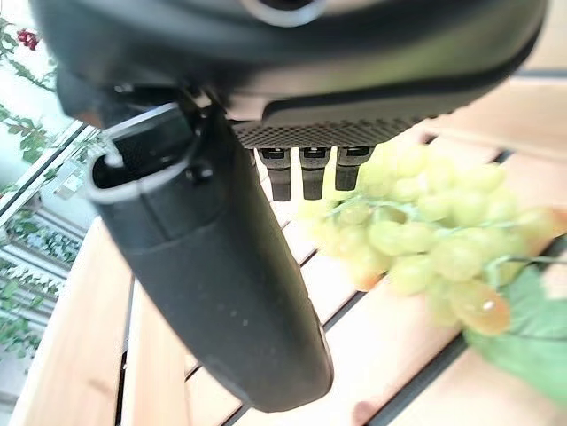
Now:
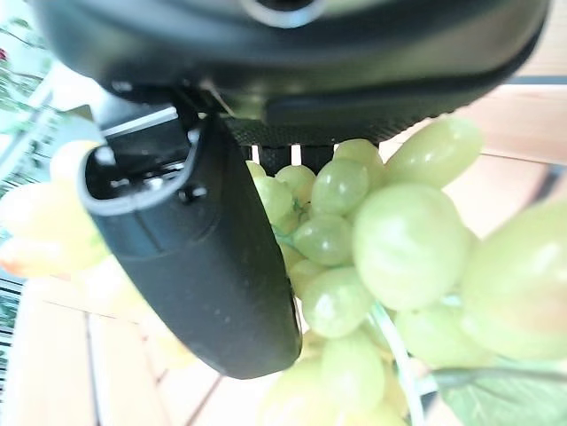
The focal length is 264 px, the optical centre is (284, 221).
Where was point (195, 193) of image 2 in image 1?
moved
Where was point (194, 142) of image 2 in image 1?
moved
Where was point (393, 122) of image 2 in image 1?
on the gripper
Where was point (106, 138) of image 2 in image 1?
on the gripper
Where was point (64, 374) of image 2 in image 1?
[115, 304]
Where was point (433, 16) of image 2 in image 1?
on the gripper
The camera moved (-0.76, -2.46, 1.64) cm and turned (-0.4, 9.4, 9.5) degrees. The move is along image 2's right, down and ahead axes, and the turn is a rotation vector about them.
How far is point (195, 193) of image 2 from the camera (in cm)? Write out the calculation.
Match in image 1: it moved, so can't triangulate
Estimated depth ≈ 5.2 cm
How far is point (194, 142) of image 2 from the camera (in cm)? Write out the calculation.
Match in image 1: it moved, so can't triangulate
Estimated depth ≈ 5.4 cm
